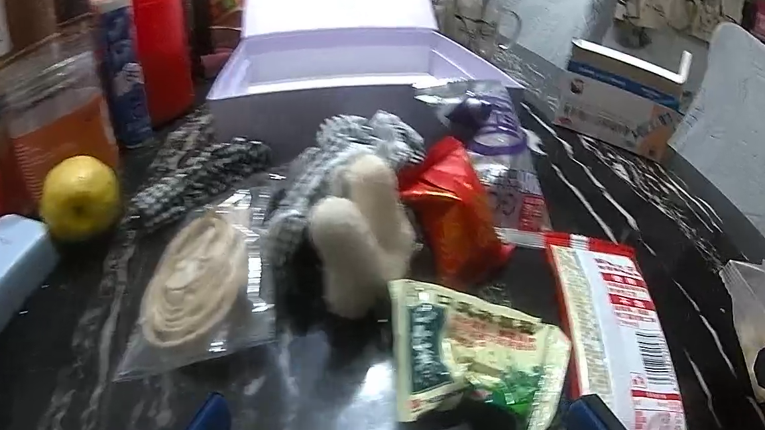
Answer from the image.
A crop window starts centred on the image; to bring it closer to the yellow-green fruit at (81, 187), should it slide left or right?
left
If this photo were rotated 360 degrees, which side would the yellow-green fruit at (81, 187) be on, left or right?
left
